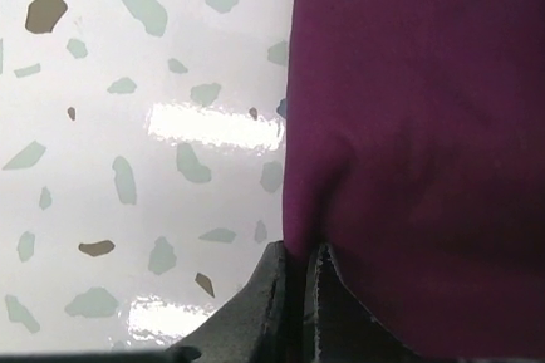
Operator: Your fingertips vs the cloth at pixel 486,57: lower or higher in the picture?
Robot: In the picture, the fingertips appear lower than the cloth at pixel 486,57.
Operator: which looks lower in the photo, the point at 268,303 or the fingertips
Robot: In the photo, the point at 268,303 appears lower than the fingertips.
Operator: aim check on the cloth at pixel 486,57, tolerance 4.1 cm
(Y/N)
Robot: N.
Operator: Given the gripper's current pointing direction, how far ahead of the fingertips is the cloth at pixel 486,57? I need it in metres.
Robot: 0.074 m or so.
